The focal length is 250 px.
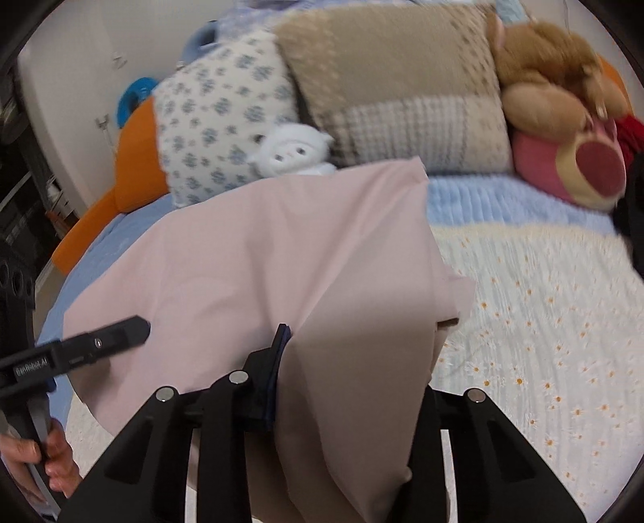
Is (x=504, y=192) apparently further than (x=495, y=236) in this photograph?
Yes

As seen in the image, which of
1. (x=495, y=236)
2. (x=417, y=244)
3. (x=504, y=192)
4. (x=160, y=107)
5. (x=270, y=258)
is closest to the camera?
(x=417, y=244)

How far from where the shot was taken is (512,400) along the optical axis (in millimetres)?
120

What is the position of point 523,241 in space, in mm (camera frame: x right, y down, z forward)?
(260, -33, 238)

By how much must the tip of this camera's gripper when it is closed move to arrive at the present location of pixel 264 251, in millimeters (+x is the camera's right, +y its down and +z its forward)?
(-33, -46, 11)

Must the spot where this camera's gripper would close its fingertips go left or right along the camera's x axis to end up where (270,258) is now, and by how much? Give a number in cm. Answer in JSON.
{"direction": "left", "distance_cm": 2.9}

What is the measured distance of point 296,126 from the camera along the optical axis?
383mm

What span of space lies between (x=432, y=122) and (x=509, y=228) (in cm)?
19.9

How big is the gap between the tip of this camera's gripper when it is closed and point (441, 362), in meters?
0.10

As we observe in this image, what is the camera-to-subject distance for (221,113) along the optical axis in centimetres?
39.1

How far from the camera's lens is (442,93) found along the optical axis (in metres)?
0.28

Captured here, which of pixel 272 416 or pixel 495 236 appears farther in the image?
pixel 495 236

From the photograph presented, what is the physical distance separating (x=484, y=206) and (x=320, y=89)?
0.33m

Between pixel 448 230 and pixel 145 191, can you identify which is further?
pixel 145 191

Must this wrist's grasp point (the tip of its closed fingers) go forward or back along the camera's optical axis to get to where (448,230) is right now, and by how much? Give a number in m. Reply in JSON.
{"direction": "forward", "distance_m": 0.163}

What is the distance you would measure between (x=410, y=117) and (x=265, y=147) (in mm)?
249

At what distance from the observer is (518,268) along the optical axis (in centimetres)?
21.4

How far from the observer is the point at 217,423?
0.180ft

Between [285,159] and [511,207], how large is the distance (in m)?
0.38

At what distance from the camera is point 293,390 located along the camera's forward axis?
78mm

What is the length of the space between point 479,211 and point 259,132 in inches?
15.94

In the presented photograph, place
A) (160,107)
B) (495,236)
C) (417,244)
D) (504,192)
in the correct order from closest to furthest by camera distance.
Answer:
1. (417,244)
2. (495,236)
3. (504,192)
4. (160,107)

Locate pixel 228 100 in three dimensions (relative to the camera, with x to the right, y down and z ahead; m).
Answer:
(-0.180, -0.327, 0.379)

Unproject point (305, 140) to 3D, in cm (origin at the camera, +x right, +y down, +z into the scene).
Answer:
(-2.5, -21.4, 37.8)

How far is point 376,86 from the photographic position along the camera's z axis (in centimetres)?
30.0

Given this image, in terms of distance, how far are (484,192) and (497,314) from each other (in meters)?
0.26

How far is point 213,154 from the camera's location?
17.07 inches
